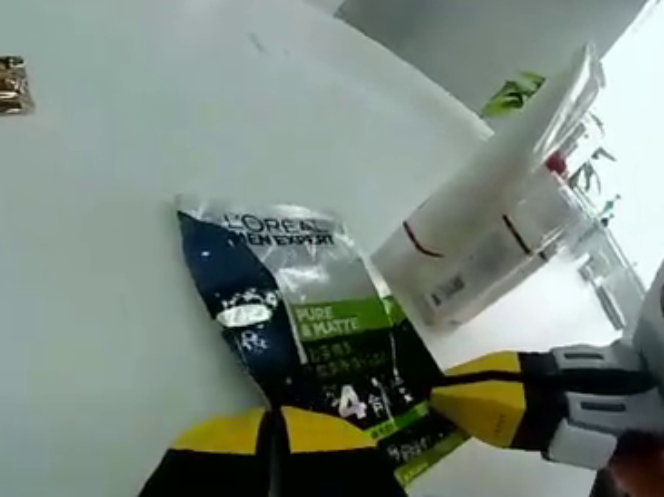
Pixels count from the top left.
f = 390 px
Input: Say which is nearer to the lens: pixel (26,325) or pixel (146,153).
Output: pixel (26,325)
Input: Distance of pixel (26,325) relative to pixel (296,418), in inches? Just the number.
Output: 3.6
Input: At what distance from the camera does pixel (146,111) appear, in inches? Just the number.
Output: 7.7
